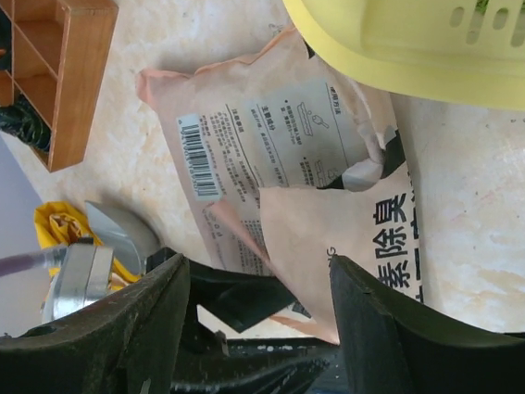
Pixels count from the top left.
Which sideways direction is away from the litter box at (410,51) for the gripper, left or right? left
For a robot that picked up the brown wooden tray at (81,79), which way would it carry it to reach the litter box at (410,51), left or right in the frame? right
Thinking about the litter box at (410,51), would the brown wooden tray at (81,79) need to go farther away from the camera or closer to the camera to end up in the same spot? closer
